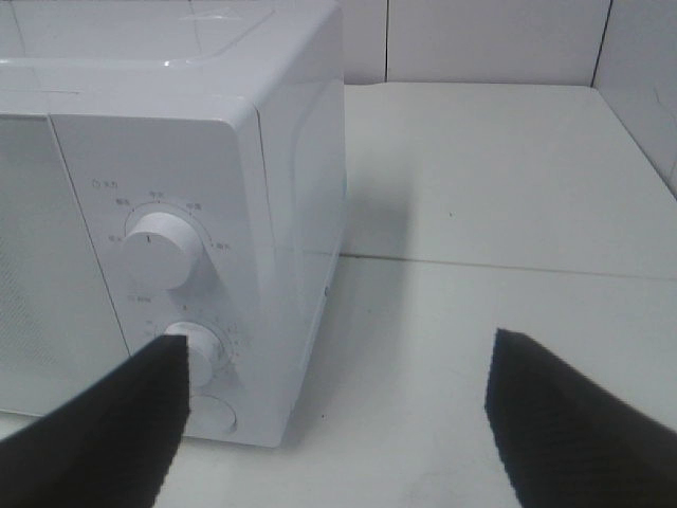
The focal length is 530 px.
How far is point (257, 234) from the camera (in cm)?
28.4
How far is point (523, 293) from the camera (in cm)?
52.5
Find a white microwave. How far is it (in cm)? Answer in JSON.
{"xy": [172, 158], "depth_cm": 25.7}
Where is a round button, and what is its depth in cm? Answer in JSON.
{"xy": [163, 249], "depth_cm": 26.6}
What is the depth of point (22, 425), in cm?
40.8
